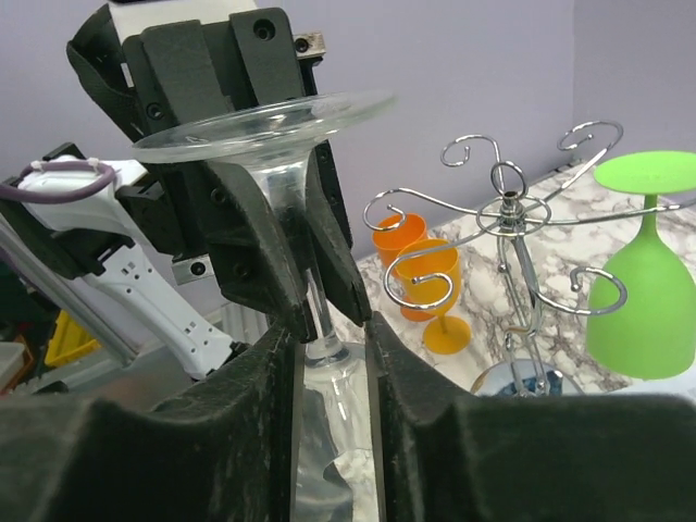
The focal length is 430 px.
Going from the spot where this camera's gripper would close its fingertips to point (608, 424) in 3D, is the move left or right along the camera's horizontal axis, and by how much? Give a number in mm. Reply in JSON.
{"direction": "right", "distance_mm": 25}

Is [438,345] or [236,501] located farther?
[438,345]

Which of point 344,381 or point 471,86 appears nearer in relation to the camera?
point 344,381

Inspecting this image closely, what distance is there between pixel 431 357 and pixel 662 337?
1.170 feet

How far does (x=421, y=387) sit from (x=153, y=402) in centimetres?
79.2

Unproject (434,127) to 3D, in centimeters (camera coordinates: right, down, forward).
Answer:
(15.8, -25.9, 80.8)

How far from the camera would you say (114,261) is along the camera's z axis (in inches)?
18.80

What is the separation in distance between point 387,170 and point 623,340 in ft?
1.863

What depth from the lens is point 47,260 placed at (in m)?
0.452

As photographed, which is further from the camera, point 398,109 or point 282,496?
point 398,109

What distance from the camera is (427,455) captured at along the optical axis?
49mm

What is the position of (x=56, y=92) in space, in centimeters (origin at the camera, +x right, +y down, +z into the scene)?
(-41.7, -24.2, 59.5)

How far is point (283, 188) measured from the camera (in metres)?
0.129

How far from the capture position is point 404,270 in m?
0.603

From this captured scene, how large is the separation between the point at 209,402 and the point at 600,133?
0.966m

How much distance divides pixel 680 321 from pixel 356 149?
581 mm

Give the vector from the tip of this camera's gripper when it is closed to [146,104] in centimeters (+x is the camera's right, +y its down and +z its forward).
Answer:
(-7.1, -7.9, 0.8)

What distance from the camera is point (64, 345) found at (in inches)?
78.42

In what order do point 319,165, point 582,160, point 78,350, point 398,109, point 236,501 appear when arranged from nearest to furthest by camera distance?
1. point 236,501
2. point 319,165
3. point 398,109
4. point 582,160
5. point 78,350

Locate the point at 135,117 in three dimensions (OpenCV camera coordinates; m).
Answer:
(-0.117, -0.079, 0.228)

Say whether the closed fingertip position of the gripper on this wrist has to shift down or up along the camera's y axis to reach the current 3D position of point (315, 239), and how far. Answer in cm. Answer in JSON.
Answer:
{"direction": "up", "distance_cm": 2.6}

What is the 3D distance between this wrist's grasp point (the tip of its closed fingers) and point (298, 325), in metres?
0.032

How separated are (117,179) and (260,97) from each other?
236 millimetres

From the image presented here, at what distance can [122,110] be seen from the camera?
0.748 ft

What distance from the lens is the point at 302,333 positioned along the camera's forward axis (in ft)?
0.401

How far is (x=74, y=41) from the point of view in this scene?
21.2cm

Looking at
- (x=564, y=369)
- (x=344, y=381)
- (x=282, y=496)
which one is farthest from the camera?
(x=564, y=369)
